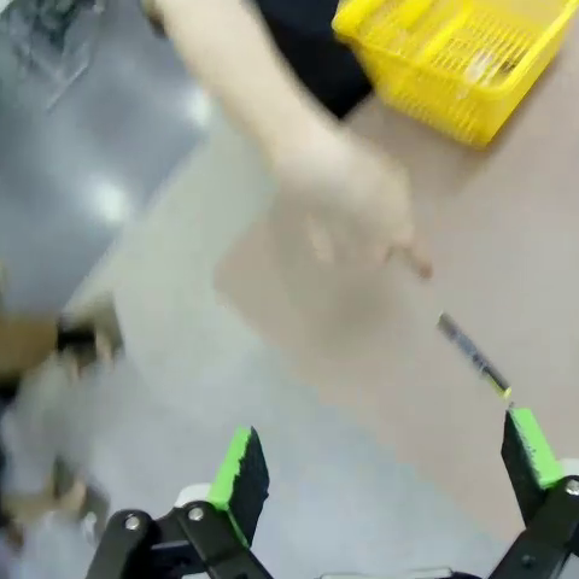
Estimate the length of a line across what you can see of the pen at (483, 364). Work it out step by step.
Real span ≈ 13.2 cm
Edges: (439, 317), (509, 392)
Apparent span = sqrt((509 - 439)^2 + (392 - 317)^2) = 103 px
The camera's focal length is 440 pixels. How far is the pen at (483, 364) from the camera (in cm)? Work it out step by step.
Depth = focal length * real span / apparent span = 440 * 13.2 / 103 = 56.4 cm
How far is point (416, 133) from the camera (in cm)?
62.5
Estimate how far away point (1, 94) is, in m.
2.502
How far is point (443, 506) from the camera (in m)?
1.282
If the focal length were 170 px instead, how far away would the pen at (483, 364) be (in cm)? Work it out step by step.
Depth = focal length * real span / apparent span = 170 * 13.2 / 103 = 21.8 cm
